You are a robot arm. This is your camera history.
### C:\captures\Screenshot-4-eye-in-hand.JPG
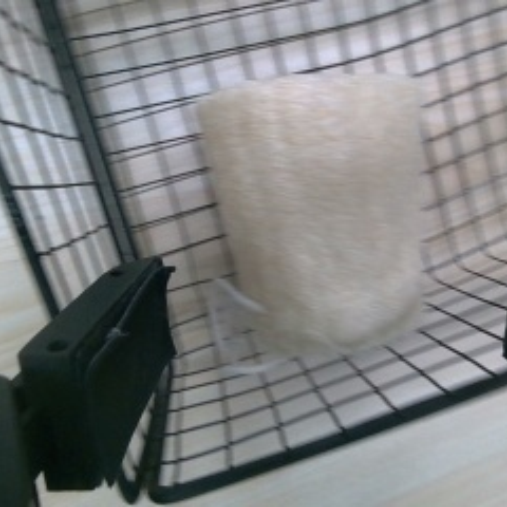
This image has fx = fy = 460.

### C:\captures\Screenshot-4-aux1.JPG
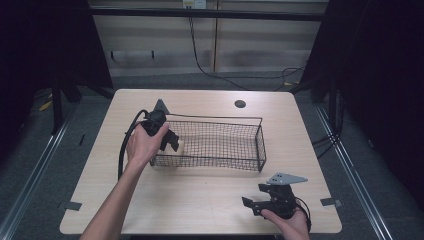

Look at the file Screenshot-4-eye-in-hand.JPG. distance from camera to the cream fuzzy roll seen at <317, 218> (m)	0.12
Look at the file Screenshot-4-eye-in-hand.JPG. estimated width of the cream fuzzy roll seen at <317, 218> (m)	0.06
